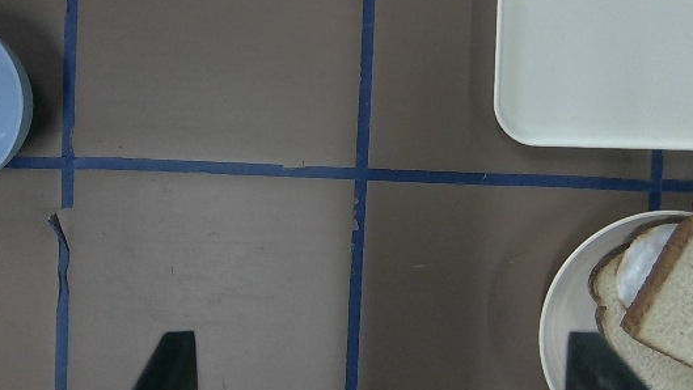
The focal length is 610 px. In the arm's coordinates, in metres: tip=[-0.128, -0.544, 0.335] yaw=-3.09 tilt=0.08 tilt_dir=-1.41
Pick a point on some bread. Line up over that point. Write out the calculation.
Bread: at (685, 313)
Where the gripper would land: (349, 189)
Error right in the picture ≈ 0.252 m
Error up in the picture ≈ -0.090 m
Picture right, in the arm's axes = (cos(yaw), sin(yaw)) = (cos(-3.09), sin(-3.09)) = (-0.999, -0.052)
Picture up, in the arm's axes = (-sin(yaw), cos(yaw)) = (0.052, -0.999)
Move = error right × picture right + error up × picture up = 0.252 × (-0.999, -0.052) + (-0.090) × (0.052, -0.999) = (-0.256, 0.077) m
Target = tip + move = (-0.128, -0.544) + (-0.256, 0.077) = (-0.384, -0.467) m
Length of the move = √((-0.256)² + 0.077²) = 0.267 m
Lined up before the move (within 0.02 m)? 0.267 ≥ 0.02, so no
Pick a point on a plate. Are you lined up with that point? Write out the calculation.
Plate: at (569, 306)
Where the gripper would land: (349, 189)
Error right in the picture ≈ 0.179 m
Error up in the picture ≈ -0.097 m
Picture right, in the arm's axes = (cos(yaw), sin(yaw)) = (cos(-3.09), sin(-3.09)) = (-0.999, -0.052)
Picture up, in the arm's axes = (-sin(yaw), cos(yaw)) = (0.052, -0.999)
Move = error right × picture right + error up × picture up = 0.179 × (-0.999, -0.052) + (-0.097) × (0.052, -0.999) = (-0.184, 0.088) m
Target = tip + move = (-0.128, -0.544) + (-0.184, 0.088) = (-0.312, -0.456) m
Length of the move = √((-0.184)² + 0.088²) = 0.204 m
Lined up (within 0.02 m)? 0.204 ≥ 0.02, so no
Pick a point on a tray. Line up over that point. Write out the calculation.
Tray: at (621, 45)
Where the gripper would land: (349, 189)
Error right in the picture ≈ 0.222 m
Error up in the picture ≈ 0.117 m
Picture right, in the arm's axes = (cos(yaw), sin(yaw)) = (cos(-3.09), sin(-3.09)) = (-0.999, -0.052)
Picture up, in the arm's axes = (-sin(yaw), cos(yaw)) = (0.052, -0.999)
Move = error right × picture right + error up × picture up = 0.222 × (-0.999, -0.052) + 0.117 × (0.052, -0.999) = (-0.216, -0.128) m
Target = tip + move = (-0.128, -0.544) + (-0.216, -0.128) = (-0.344, -0.672) m
Length of the move = √((-0.216)² + (-0.128)²) = 0.251 m
Lined up before the move (within 0.02 m)? 0.251 ≥ 0.02, so no
